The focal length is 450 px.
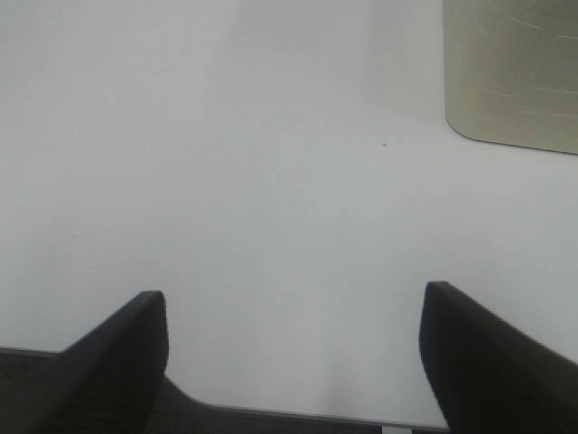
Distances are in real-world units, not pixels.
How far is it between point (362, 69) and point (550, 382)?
0.465 metres

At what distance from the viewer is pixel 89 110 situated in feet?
1.491

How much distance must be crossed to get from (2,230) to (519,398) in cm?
41.1

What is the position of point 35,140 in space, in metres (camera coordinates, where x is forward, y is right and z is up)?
(0.432, -0.240, 0.058)

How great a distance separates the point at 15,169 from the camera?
1.353 feet

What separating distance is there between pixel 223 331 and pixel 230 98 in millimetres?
244

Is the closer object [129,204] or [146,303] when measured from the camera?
[146,303]

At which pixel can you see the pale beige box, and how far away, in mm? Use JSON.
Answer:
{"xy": [511, 72], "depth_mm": 369}

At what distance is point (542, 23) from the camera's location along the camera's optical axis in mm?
324

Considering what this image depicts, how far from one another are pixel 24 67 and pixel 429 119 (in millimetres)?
429

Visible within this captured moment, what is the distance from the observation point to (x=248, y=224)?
38.9cm

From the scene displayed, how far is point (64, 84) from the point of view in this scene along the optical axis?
1.551 ft

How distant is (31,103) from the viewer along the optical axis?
0.456 m

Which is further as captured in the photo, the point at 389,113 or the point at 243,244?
the point at 389,113

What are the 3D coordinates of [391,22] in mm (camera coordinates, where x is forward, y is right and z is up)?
(549, 123, 216)

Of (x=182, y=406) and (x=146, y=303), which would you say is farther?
(x=182, y=406)

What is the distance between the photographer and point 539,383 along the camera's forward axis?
0.072 metres

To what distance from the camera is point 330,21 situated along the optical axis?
54.6 cm
